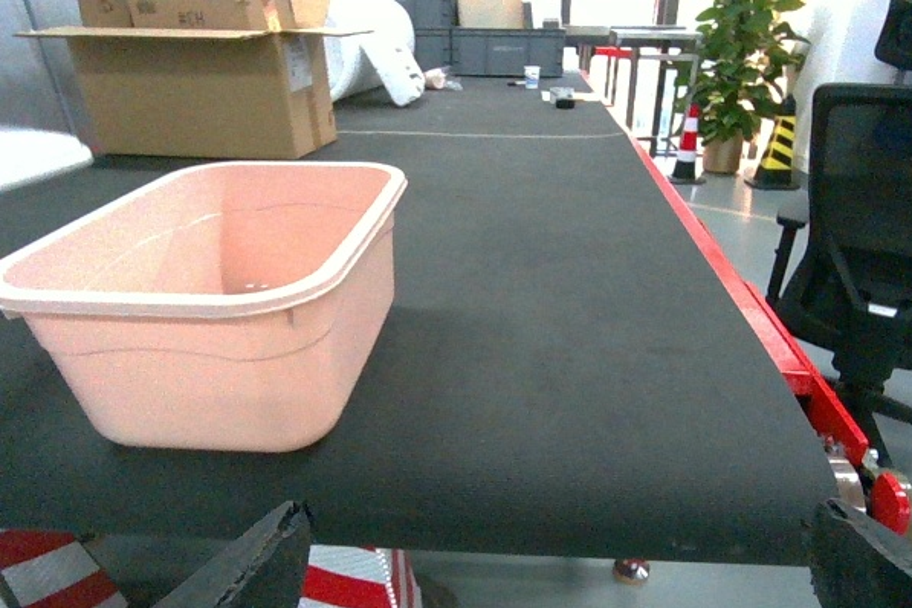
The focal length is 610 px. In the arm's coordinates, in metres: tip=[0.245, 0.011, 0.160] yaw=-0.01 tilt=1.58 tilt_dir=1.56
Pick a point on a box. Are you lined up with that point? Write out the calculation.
Box: at (214, 352)
Spot straight below the gripper: below the picture
Error right in the picture ≈ -0.198 m
Error up in the picture ≈ 0.276 m
Picture right, in the arm's axes = (cos(yaw), sin(yaw)) = (cos(-0.01), sin(-0.01)) = (1.000, -0.010)
Picture up, in the arm's axes = (-sin(yaw), cos(yaw)) = (0.010, 1.000)
Move = error right × picture right + error up × picture up = -0.198 × (1.000, -0.010) + 0.276 × (0.010, 1.000) = (-0.195, 0.278) m
New position = tip + move = (0.245, 0.011) + (-0.195, 0.278) = (0.050, 0.289) m
Distance to move = √((-0.195)² + 0.278²) = 0.340 m
Lined up (within 0.02 m)? 0.340 ≥ 0.02, so no
